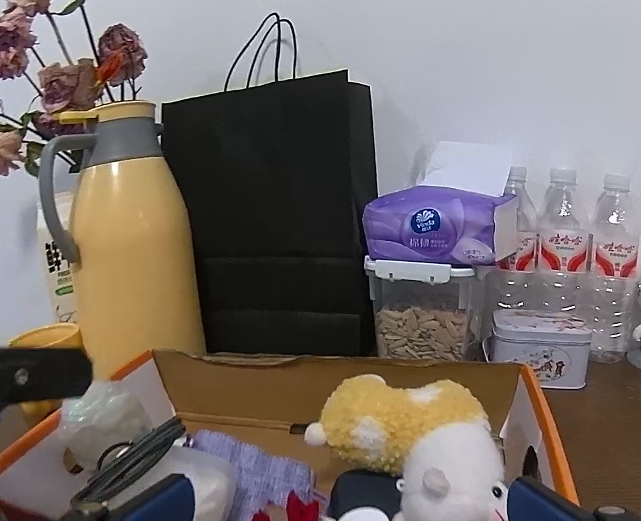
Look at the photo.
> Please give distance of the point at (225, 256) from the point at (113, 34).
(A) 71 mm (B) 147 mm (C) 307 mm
C
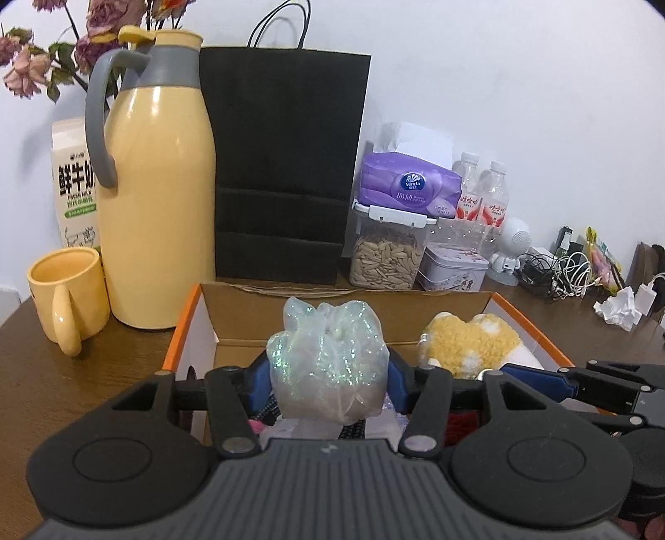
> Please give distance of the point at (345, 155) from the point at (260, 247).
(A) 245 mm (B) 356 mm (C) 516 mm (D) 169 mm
D
